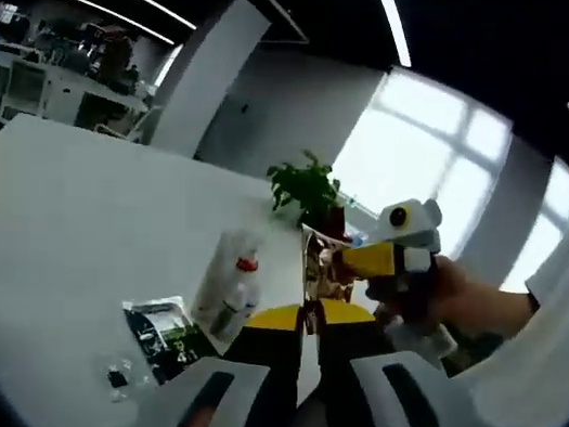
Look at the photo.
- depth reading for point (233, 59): 2.50 m.
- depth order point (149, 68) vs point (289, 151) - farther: Point (149, 68).
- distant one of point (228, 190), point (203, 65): Point (203, 65).
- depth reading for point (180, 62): 2.28 m.
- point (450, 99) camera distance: 1.89 m.
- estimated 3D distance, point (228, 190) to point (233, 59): 2.42 m.
